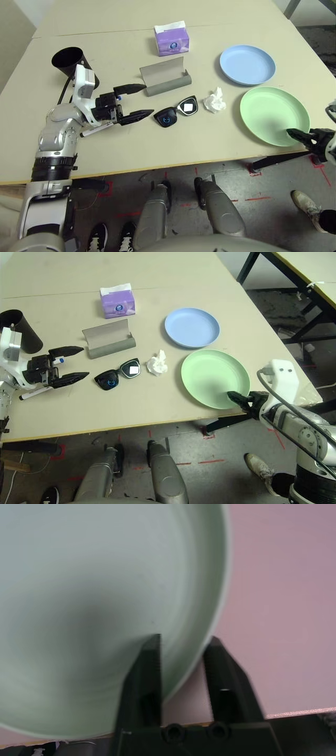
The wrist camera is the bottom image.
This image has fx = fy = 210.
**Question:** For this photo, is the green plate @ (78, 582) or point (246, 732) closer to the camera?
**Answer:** point (246, 732)

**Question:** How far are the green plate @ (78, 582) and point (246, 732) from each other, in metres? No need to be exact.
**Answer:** 0.13 m

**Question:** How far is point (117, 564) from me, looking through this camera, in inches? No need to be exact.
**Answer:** 5 in

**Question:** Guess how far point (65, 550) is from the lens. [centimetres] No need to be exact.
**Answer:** 14 cm

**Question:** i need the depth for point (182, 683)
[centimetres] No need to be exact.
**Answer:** 13 cm

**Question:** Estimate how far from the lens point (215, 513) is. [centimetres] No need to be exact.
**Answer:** 13 cm

